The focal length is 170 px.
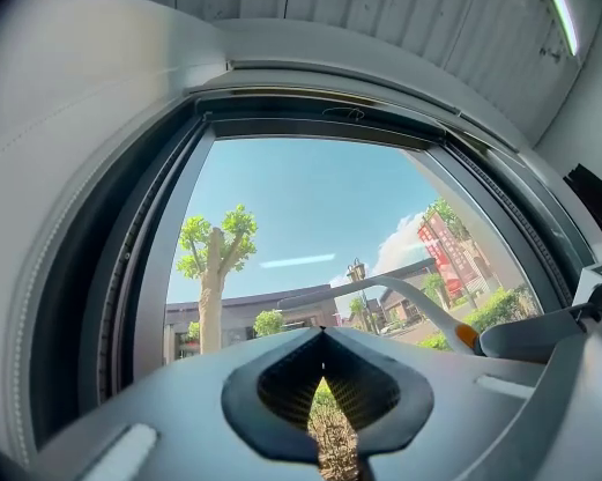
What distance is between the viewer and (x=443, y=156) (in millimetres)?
463

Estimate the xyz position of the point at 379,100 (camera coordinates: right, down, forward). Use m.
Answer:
(0.186, -0.355, 0.338)

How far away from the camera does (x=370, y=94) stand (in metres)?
0.332

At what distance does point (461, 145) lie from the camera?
406 mm

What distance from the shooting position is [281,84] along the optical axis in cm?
30.5

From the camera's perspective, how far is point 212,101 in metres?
0.328

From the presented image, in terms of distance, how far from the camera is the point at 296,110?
14.39 inches

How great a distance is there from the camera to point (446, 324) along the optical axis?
9.5 cm

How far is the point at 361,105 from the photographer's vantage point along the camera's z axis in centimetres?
38.4

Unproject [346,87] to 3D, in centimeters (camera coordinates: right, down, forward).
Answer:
(9.5, -36.4, 32.4)

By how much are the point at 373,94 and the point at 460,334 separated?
50.5 centimetres
